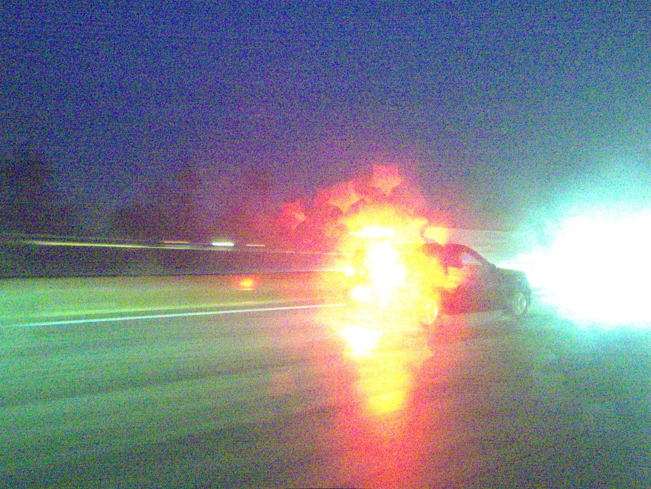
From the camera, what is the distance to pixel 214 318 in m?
7.91

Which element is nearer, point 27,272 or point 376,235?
point 27,272

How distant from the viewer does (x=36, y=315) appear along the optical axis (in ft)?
28.1

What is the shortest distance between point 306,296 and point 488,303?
6.60 metres

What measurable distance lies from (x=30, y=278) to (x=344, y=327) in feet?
23.2

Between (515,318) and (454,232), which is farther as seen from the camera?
(454,232)

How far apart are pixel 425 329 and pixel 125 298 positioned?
6991 mm

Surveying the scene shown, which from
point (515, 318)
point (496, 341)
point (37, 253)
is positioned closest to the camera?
point (496, 341)

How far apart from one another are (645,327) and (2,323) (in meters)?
12.3

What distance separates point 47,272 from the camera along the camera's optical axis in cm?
904

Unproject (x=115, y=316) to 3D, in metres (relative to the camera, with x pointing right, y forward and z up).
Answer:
(-4.35, 8.33, -1.44)

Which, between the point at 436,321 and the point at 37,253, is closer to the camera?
the point at 436,321

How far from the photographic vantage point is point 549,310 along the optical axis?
9.72 m

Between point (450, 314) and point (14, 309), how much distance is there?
30.0 ft

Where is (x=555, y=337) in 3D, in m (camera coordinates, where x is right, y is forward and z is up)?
(3.92, 6.76, -1.51)

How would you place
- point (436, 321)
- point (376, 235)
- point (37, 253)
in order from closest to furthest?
point (436, 321) < point (376, 235) < point (37, 253)

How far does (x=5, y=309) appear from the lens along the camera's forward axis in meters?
8.40

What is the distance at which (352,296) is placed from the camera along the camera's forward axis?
6.98 m

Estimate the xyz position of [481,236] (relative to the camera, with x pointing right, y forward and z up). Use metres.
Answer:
(13.25, 33.85, 0.70)

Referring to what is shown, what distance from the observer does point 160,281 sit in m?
10.1

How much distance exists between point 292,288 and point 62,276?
19.6ft

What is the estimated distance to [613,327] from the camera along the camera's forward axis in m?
7.85

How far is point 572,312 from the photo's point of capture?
9.62 m
